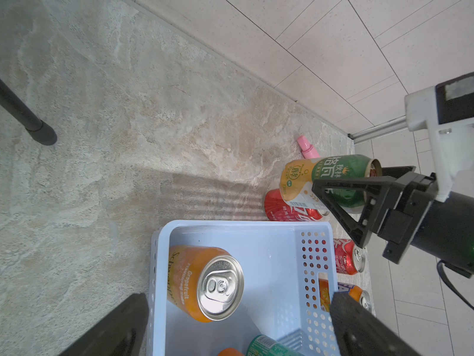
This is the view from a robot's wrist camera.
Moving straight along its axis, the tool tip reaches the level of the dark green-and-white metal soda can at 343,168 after 14.8 centimeters.
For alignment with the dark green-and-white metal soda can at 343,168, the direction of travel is right.
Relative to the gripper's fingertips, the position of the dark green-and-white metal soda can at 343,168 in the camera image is higher.
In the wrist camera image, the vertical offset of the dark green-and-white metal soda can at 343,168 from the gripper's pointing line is 0.3 centimeters up.
